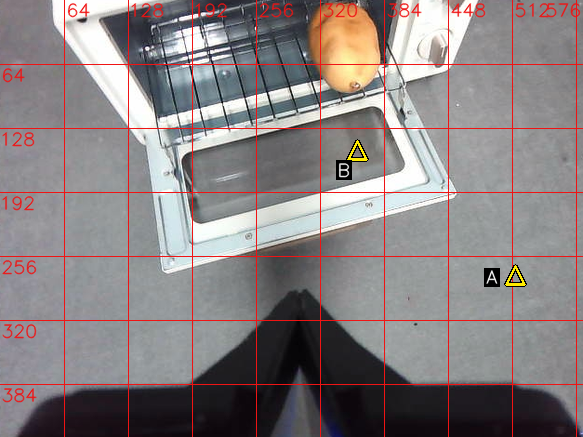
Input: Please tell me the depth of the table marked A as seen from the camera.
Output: about 0.420 m
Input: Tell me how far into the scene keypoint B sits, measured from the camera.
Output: about 0.486 m
